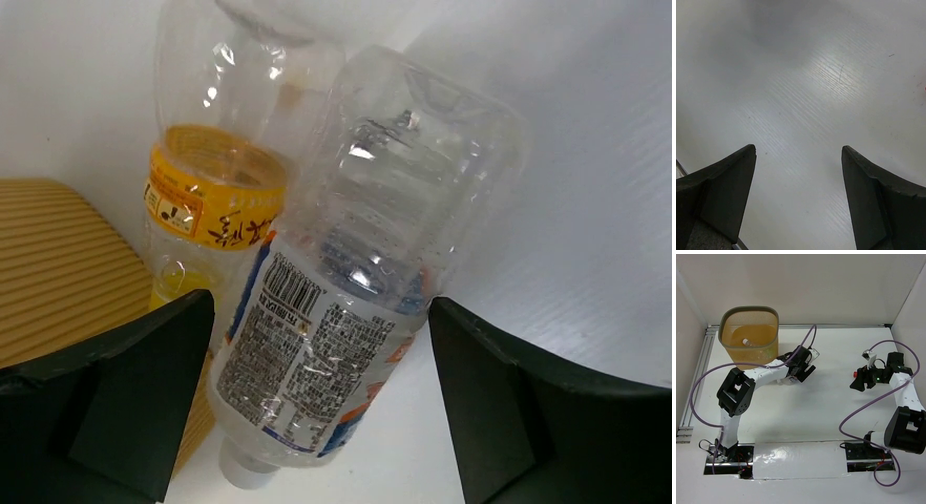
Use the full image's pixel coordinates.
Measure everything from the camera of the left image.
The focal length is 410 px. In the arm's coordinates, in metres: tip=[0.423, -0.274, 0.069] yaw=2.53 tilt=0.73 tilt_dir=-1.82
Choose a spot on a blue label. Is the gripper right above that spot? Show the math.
Blue label: pixel (347, 304)
Going straight down, the gripper lands at: (319, 302)
Gap right in the picture ≈ 0.014 m
Gap up in the picture ≈ 0.004 m
Picture right, in the arm's axes = (cos(yaw), sin(yaw)) = (cos(2.53), sin(2.53)) = (-0.819, 0.574)
Picture up, in the arm's axes = (-sin(yaw), cos(yaw)) = (-0.574, -0.819)
Move = gap right × picture right + gap up × picture up = 0.014 × (-0.819, 0.574) + 0.004 × (-0.574, -0.819) = (-0.014, 0.005) m
Goal = tip + move = (0.423, -0.274) + (-0.014, 0.005) = (0.409, -0.269) m
Length of the move = √((-0.014)² + 0.005²) = 0.015 m
Lined up (within 0.02 m)? 0.015 < 0.02, so yes
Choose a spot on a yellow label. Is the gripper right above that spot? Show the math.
Yellow label: pixel (211, 200)
Going straight down, the gripper lands at: (319, 302)
Gap right in the picture ≈ -0.041 m
Gap up in the picture ≈ 0.035 m
Picture right, in the arm's axes = (cos(yaw), sin(yaw)) = (cos(2.53), sin(2.53)) = (-0.819, 0.574)
Picture up, in the arm's axes = (-sin(yaw), cos(yaw)) = (-0.574, -0.819)
Move = gap right × picture right + gap up × picture up = -0.041 × (-0.819, 0.574) + 0.035 × (-0.574, -0.819) = (0.013, -0.052) m
Goal = tip + move = (0.423, -0.274) + (0.013, -0.052) = (0.436, -0.326) m
Length of the move = √(0.013² + (-0.052)²) = 0.054 m
Lined up (within 0.02 m)? 0.054 ≥ 0.02, so no
